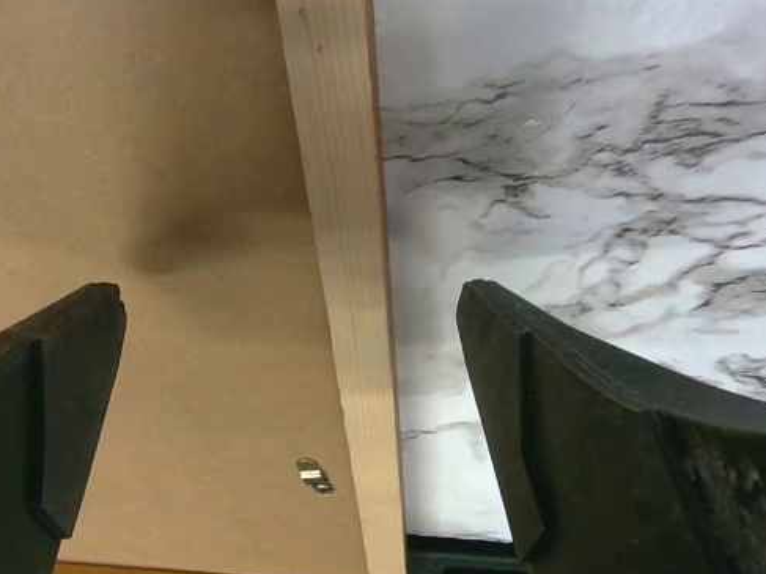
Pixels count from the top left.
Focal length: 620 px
gripper advance to level with the brown backing board near (51, 103) = 30 mm.
lateral correction for the brown backing board near (51, 103) = Left.
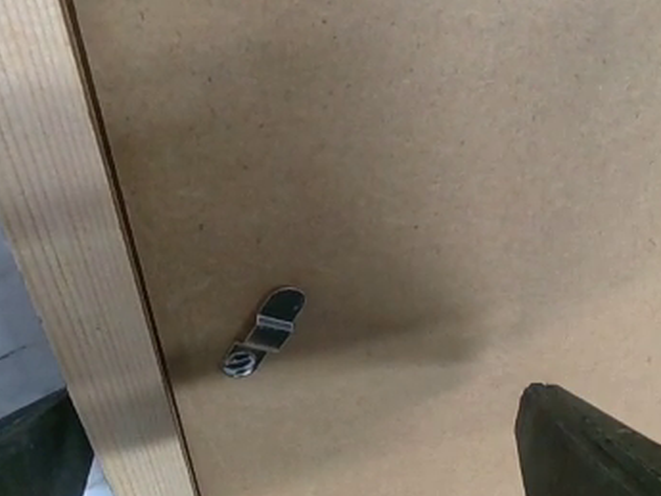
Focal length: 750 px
gripper advance to level with the brown backing board near (583, 115) = 26 mm.
lateral correction for the brown backing board near (583, 115) = Right.
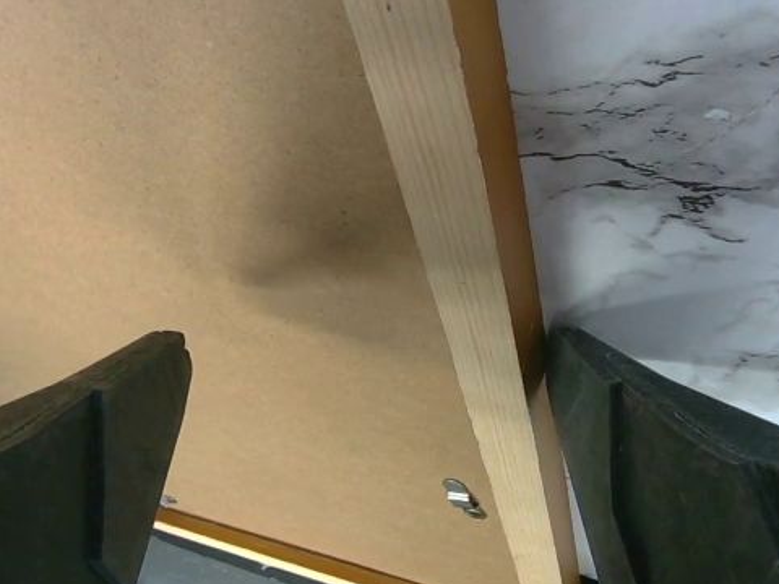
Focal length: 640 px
gripper advance to level with the brown backing board near (125, 135) = 32 mm.
lateral correction for the brown backing board near (125, 135) = Left.
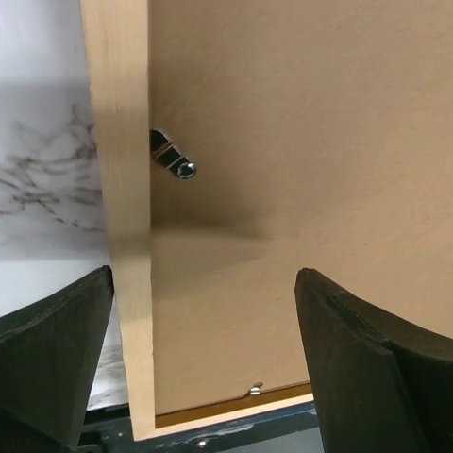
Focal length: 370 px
gripper advance to level with the small metal clip near (167, 155) = 21 mm.
lateral correction for the small metal clip near (167, 155) = Left.
